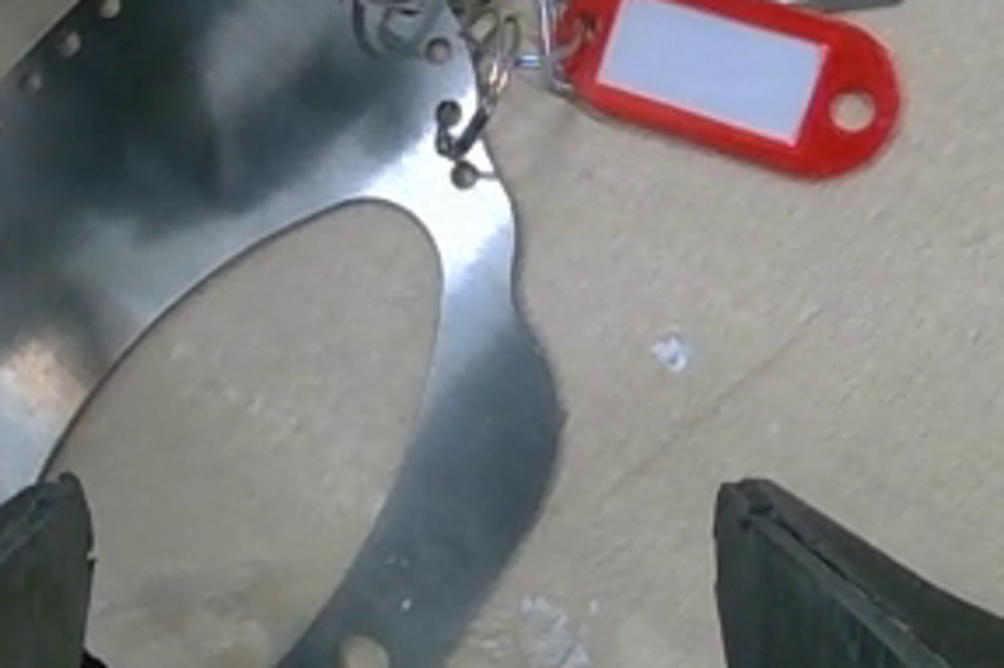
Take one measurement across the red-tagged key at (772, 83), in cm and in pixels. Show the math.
Physical size ~ 4.9 cm
Edges: (562, 18), (893, 121)
Size in pixels = sqrt((893 - 562)**2 + (121 - 18)**2) = 347 px
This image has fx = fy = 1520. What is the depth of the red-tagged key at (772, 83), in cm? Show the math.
Depth = focal length * physical size / size in pixels = 1520 * 4.9 / 347 = 21.5 cm
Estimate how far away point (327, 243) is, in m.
0.236
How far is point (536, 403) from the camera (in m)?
0.222
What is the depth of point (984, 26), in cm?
20.5
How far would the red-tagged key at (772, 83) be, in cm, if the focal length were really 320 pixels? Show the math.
Depth = focal length * physical size / size in pixels = 320 * 4.9 / 347 = 4.5 cm
